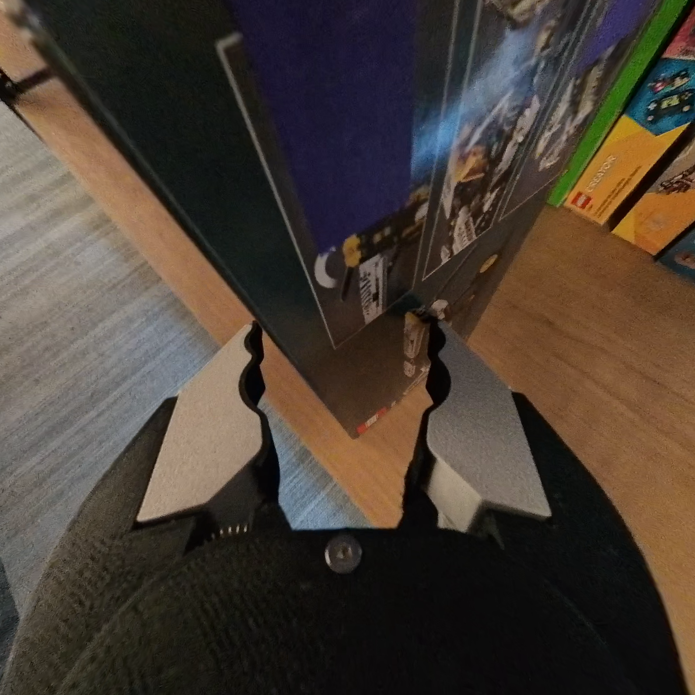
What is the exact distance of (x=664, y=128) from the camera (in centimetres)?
23.6

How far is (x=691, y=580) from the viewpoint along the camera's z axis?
196mm

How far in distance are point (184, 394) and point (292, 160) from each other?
0.071m

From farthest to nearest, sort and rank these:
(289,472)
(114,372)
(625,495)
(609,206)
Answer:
(114,372)
(289,472)
(609,206)
(625,495)

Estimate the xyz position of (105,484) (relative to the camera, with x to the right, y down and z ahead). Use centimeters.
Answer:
(-5.3, 3.0, 6.5)

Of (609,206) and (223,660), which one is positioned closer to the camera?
(223,660)

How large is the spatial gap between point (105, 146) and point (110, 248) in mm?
1112

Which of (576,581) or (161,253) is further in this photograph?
(161,253)

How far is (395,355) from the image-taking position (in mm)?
156

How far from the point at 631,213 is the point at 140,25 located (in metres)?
0.404

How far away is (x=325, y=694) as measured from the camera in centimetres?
3.7

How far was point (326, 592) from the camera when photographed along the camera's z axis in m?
0.046

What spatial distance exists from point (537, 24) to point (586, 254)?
321mm

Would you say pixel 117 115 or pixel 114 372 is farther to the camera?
pixel 114 372

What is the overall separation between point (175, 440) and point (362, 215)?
73 mm

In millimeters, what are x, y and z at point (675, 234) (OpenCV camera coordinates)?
(301, -104, 271)

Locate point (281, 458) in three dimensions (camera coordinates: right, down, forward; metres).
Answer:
(-0.203, 0.338, 0.905)

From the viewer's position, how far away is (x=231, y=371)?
99mm

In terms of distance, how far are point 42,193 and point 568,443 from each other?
7.946 ft

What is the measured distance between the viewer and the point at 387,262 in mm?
92

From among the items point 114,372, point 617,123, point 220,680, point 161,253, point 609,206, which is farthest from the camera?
point 114,372

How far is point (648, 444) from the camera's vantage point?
0.231 meters

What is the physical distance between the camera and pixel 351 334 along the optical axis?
110mm
